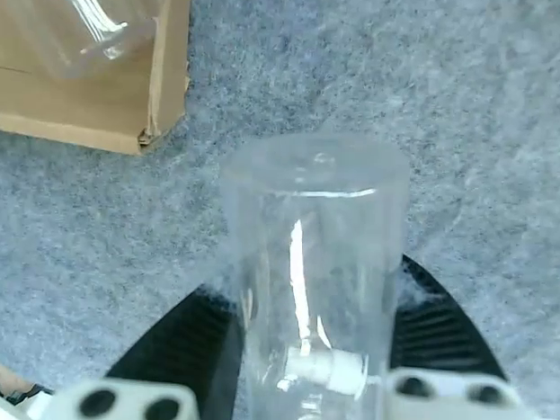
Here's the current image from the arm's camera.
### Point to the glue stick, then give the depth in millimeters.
I can't tell, because I don't see any glue stick.

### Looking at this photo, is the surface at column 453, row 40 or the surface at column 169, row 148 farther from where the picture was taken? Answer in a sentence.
I think the surface at column 169, row 148.

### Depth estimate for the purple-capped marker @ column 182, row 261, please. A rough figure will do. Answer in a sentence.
This photo doesn't show any purple-capped marker.

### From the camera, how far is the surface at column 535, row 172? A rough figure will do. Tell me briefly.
About 157 mm from the camera.

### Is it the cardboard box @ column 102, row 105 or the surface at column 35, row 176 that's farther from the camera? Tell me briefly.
Probably the surface at column 35, row 176.

